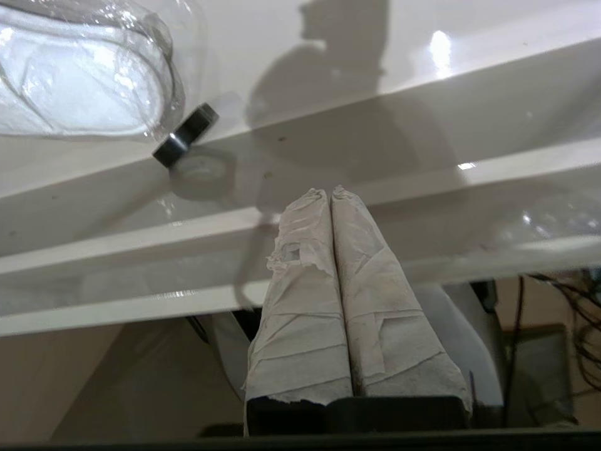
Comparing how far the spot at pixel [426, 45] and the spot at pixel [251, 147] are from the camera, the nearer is the spot at pixel [426, 45].
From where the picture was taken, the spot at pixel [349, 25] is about 303 mm away.
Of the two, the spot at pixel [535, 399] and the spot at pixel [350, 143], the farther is the spot at pixel [535, 399].
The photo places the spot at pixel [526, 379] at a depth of 1004 mm.
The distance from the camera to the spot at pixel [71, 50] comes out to 316 mm.
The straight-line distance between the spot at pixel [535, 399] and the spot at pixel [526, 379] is 67 mm.
